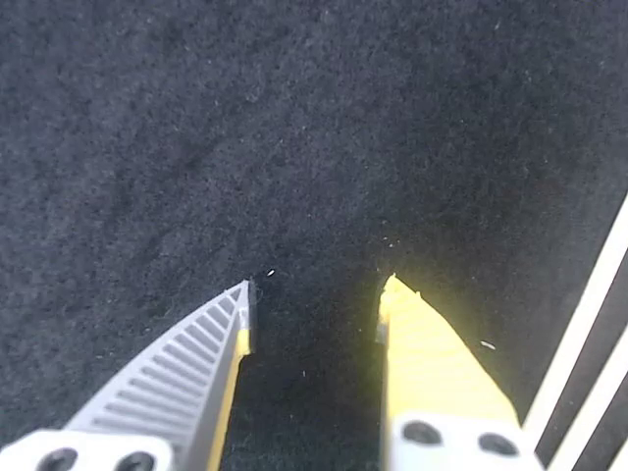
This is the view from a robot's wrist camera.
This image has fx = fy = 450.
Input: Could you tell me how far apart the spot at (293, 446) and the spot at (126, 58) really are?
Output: Approximately 11.4 centimetres.
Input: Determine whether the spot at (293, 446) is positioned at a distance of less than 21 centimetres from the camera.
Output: Yep.
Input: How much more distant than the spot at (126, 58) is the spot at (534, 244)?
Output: Looks like 2.3 centimetres.
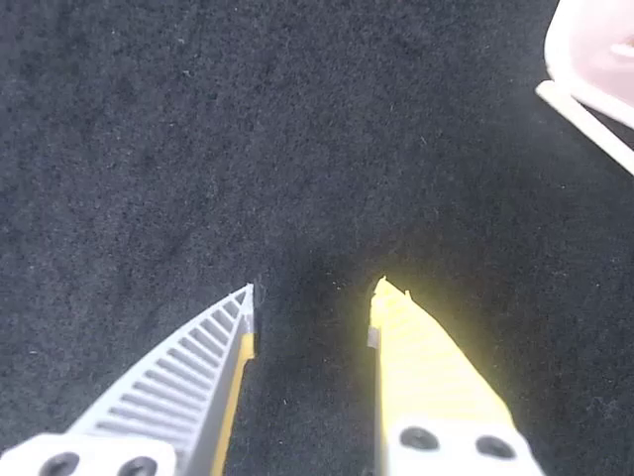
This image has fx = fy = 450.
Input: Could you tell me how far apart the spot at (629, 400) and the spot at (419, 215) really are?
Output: Approximately 11.0 centimetres.
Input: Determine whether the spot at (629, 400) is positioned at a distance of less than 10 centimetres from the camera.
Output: Nope.
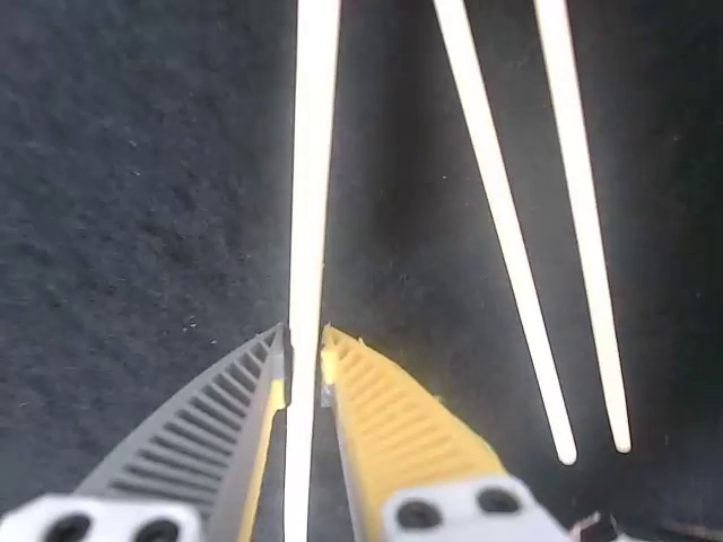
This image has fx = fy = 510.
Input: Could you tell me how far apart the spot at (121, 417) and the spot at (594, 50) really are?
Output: Approximately 17.0 centimetres.
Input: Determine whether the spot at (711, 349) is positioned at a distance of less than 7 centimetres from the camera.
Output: Nope.
